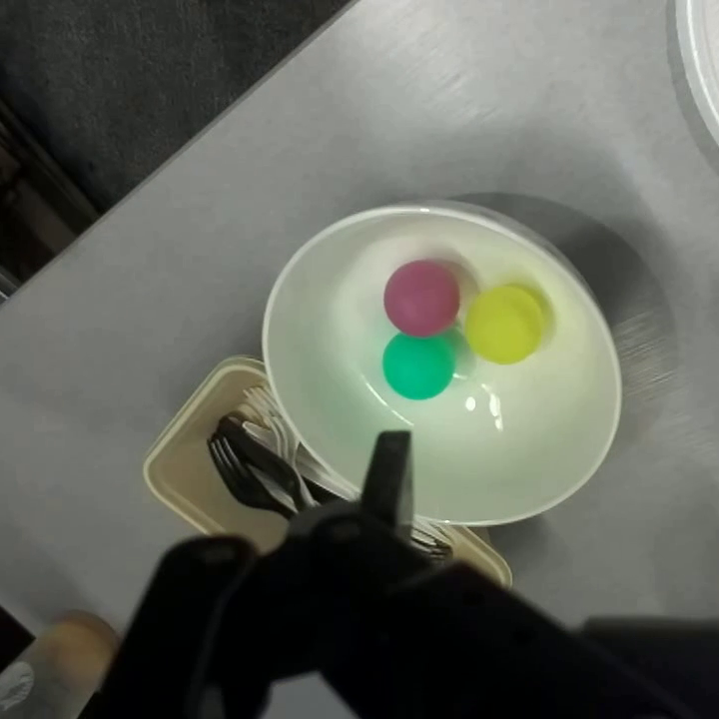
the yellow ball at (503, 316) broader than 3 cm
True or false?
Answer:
True
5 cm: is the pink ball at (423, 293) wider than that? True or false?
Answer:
False
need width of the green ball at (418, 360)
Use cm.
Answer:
3.8 cm
